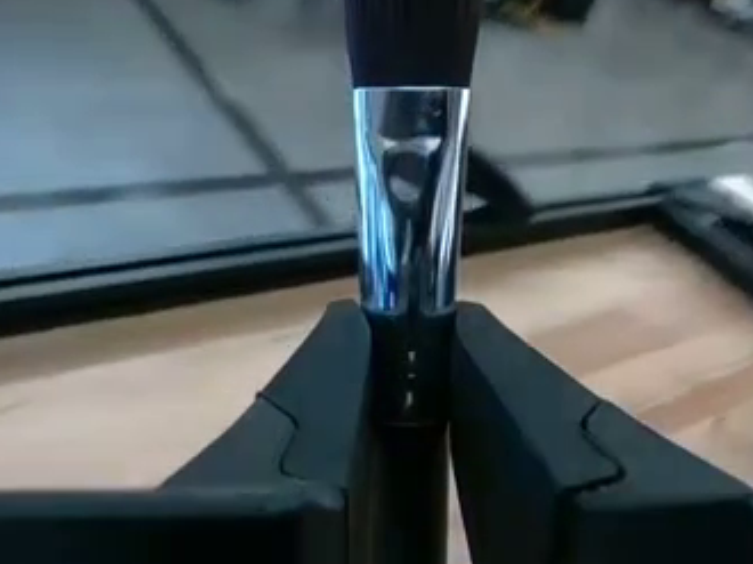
### What's the actual width across the silver ferrule?
around 13 millimetres

### How far does the camera sit from the silver ferrule?
around 92 millimetres

### So how long's the silver ferrule?
around 29 millimetres

